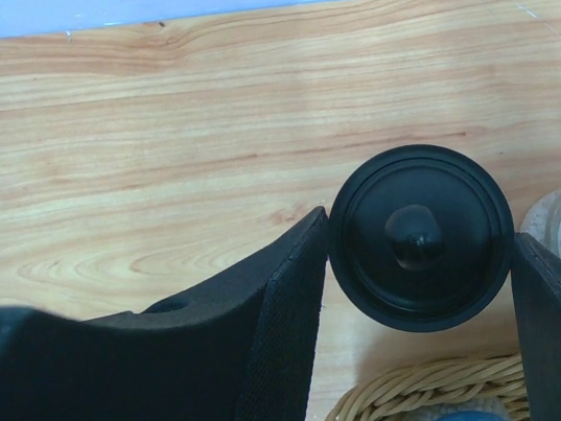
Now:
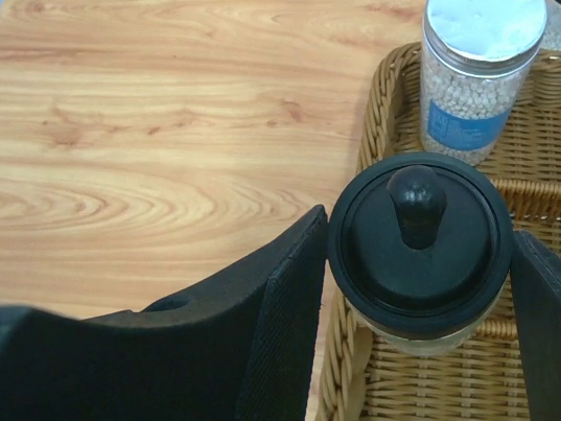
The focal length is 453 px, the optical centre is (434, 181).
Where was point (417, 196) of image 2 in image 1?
moved
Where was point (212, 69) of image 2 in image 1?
hidden
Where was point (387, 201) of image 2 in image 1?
moved
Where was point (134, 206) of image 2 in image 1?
out of view
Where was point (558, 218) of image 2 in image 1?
out of view
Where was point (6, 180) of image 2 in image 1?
out of view
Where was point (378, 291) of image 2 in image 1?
moved
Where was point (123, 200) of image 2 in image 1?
out of view
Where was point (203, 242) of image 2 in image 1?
out of view
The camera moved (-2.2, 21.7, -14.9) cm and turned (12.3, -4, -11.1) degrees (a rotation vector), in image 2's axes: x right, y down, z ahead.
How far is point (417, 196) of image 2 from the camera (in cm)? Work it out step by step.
In image 1: it moved, so can't triangulate
Estimated depth ≈ 9.9 cm
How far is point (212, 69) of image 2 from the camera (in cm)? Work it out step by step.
In image 1: hidden, so can't triangulate
Estimated depth ≈ 38.5 cm
